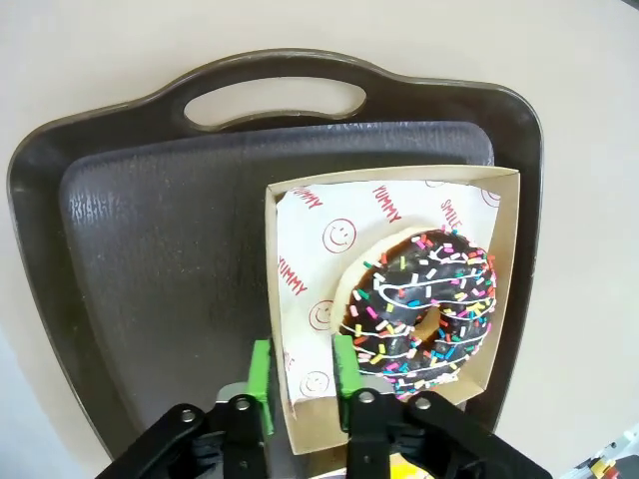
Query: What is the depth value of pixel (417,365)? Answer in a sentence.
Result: From the lens, pixel (417,365) is about 172 millimeters away.
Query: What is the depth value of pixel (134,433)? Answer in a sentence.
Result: From the lens, pixel (134,433) is about 214 millimeters away.
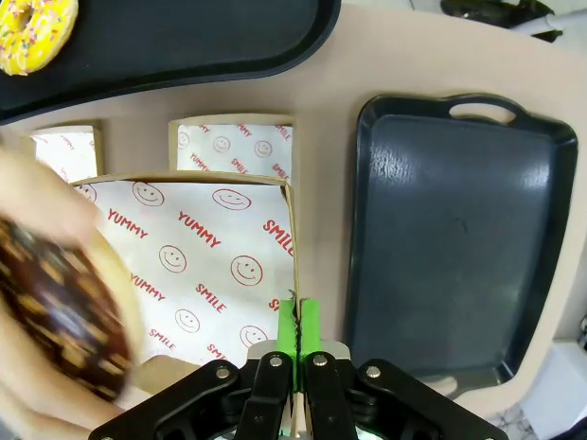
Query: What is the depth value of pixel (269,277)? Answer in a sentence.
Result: From the lens, pixel (269,277) is about 157 millimeters away.
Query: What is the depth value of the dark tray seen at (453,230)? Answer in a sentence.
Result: From the lens, the dark tray seen at (453,230) is about 370 millimeters away.
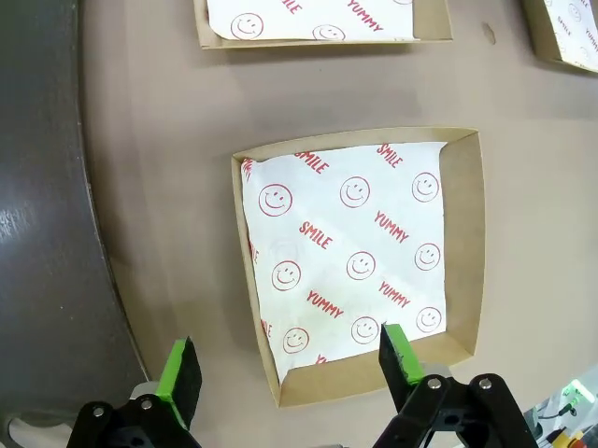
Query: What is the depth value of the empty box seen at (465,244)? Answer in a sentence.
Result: From the lens, the empty box seen at (465,244) is about 191 millimeters away.
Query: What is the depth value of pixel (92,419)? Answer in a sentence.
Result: From the lens, pixel (92,419) is about 76 millimeters away.
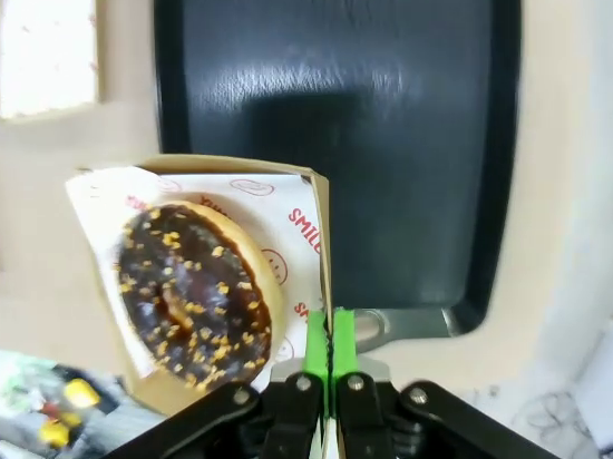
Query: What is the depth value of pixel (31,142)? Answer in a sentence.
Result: From the lens, pixel (31,142) is about 343 millimeters away.
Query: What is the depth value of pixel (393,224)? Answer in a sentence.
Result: From the lens, pixel (393,224) is about 346 millimeters away.
